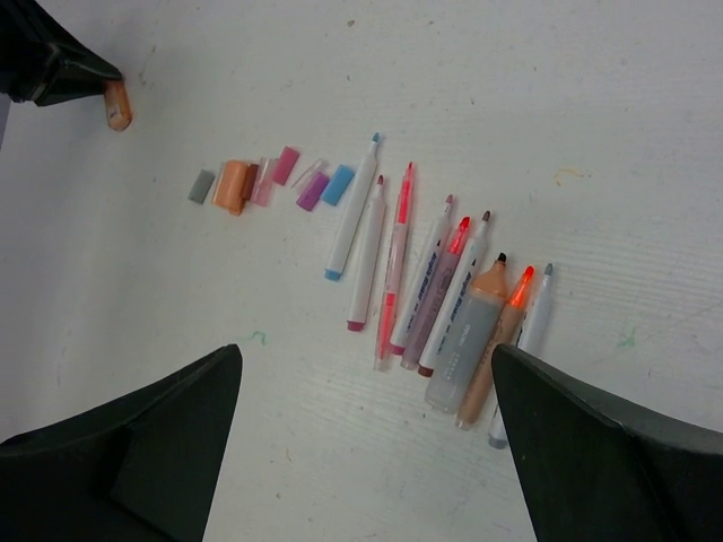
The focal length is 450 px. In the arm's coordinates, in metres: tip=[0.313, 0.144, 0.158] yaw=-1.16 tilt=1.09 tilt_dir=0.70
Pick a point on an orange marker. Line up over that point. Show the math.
Orange marker: pixel (513, 311)
Where the gripper would land: (477, 334)
Offset right in the image ~ 0.021 m
Offset up in the image ~ 0.014 m
Image right, in the arm's axes = (cos(yaw), sin(yaw)) = (cos(-1.16), sin(-1.16)) = (0.399, -0.917)
Image up, in the arm's axes = (-sin(yaw), cos(yaw)) = (0.917, 0.399)
Move = offset right * image right + offset up * image up = 0.021 * (0.399, -0.917) + 0.014 * (0.917, 0.399) = (0.021, -0.014) m
Goal = tip + move = (0.313, 0.144) + (0.021, -0.014) = (0.334, 0.130) m
Length of the move = sqrt(0.021**2 + (-0.014)**2) = 0.025 m
Lined up to begin with (within 0.02 m)? 0.025 >= 0.02, so no
